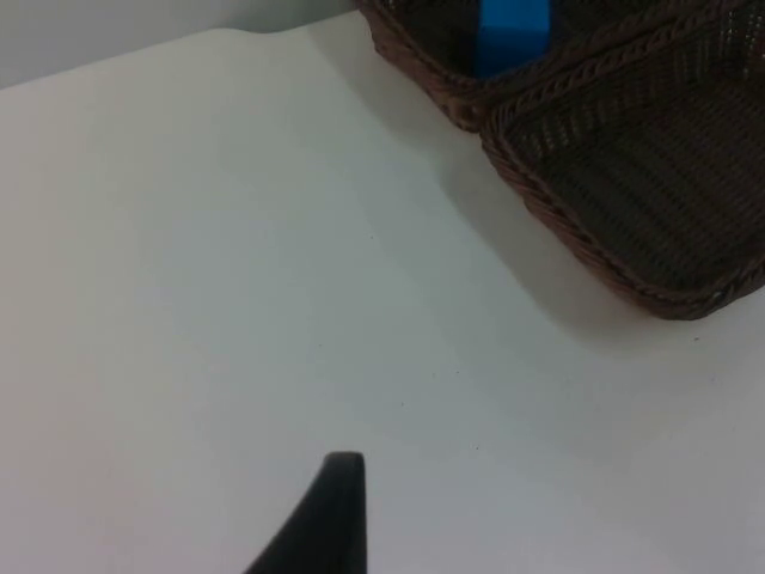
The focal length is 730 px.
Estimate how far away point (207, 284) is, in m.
0.493
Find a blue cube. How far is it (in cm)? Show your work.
Pixel: (514, 34)
Opposite edges: (476, 39), (549, 39)
Span in the image = 549 - 476 = 73 px
Actual span ≈ 5.2 cm
Distance from the camera = focal length × actual span / span in the image = 730 × 5.2 / 73 = 52.0 cm
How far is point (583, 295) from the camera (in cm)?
48.3
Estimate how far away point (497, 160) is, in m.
0.466
